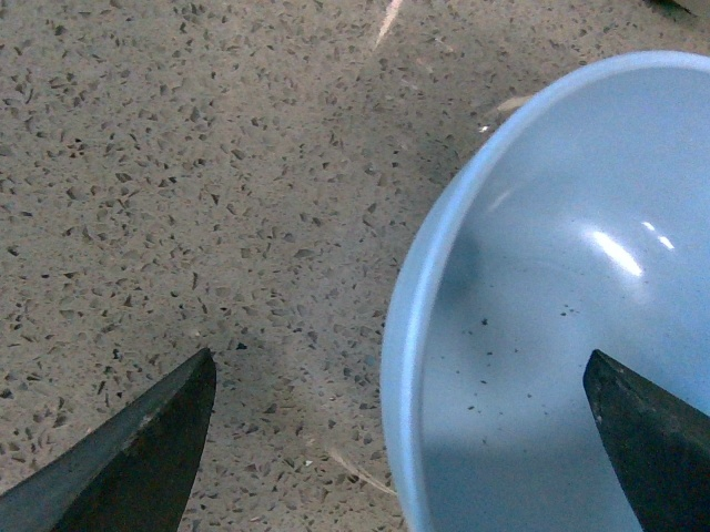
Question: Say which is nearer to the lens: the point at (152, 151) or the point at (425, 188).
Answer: The point at (152, 151).

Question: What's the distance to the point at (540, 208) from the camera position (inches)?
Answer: Approximately 5.2 inches.

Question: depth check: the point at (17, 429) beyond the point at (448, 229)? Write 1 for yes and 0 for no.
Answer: 1

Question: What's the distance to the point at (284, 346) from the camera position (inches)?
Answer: Approximately 4.7 inches.

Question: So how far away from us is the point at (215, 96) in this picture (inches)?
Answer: Approximately 4.7 inches.

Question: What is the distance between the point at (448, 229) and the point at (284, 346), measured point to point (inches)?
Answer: Approximately 2.6 inches.

